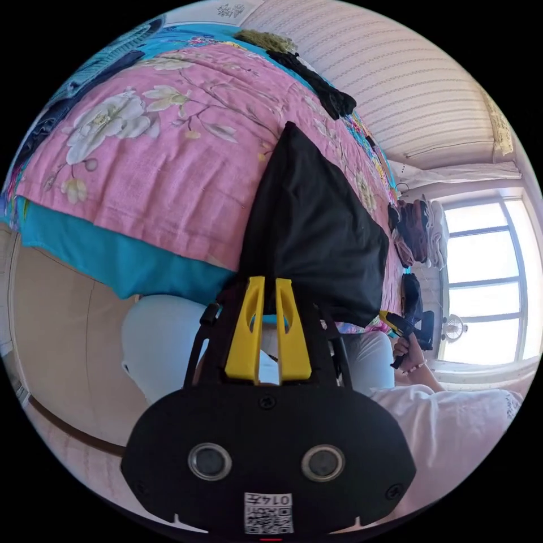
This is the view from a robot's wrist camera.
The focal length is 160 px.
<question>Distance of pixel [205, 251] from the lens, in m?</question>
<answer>0.180 metres</answer>
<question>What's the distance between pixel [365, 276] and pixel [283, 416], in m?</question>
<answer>0.413 metres</answer>
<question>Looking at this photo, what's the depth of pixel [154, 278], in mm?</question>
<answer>169 millimetres</answer>
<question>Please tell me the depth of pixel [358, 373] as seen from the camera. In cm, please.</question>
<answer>46.7 centimetres</answer>
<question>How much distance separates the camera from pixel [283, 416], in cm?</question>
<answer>4.1 centimetres</answer>
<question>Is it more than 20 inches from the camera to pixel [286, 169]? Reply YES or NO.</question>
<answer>NO</answer>
